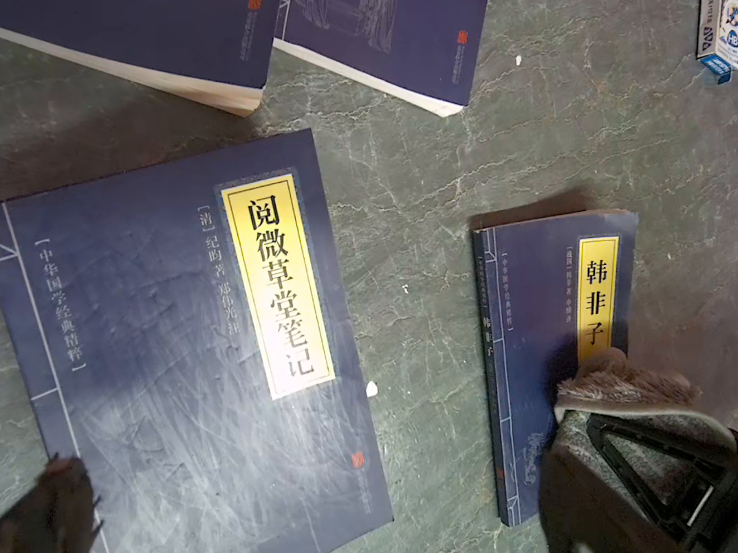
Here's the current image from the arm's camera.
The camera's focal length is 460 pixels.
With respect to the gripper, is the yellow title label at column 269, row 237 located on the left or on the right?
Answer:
Left
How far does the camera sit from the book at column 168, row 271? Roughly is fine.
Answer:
19 centimeters
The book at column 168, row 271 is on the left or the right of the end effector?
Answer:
Left
